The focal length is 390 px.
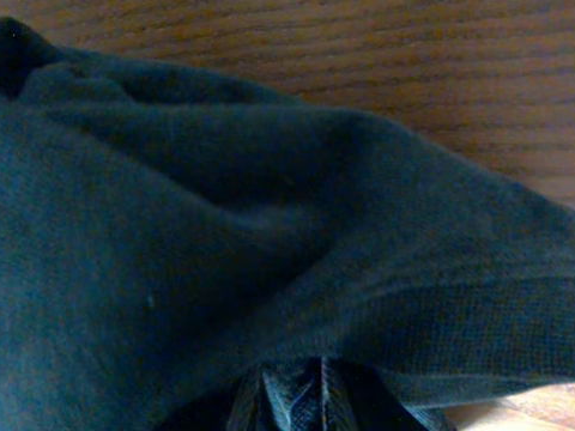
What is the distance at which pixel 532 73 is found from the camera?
0.258ft

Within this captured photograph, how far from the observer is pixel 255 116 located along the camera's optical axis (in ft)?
0.29

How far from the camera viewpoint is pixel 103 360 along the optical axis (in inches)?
3.35

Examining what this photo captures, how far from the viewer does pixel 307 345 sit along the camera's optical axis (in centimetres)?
8.2

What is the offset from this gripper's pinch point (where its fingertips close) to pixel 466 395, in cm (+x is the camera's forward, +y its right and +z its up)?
(0.3, 4.5, -1.2)

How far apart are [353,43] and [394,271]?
0.166 feet

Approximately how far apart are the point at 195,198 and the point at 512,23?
0.07 meters

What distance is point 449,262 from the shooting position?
82 millimetres

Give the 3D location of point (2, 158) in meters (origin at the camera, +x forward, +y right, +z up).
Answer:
(0.087, -0.064, 0.013)

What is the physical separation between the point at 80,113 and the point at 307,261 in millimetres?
63

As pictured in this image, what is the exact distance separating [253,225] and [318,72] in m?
0.04

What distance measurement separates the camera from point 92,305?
0.278 feet

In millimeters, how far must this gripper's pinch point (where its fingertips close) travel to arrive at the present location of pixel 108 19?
96

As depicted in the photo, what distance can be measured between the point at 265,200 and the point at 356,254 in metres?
0.02

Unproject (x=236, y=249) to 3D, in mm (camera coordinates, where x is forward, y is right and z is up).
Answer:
(84, -11, -7)

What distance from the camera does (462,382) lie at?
0.09 metres

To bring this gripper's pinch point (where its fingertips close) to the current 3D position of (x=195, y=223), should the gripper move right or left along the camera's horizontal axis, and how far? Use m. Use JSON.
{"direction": "left", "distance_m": 0.021}

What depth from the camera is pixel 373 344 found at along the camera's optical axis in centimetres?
8.3

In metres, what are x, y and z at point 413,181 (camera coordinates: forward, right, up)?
(0.083, 0.027, 0.007)

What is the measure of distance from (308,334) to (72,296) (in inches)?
2.05

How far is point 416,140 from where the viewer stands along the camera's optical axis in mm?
85
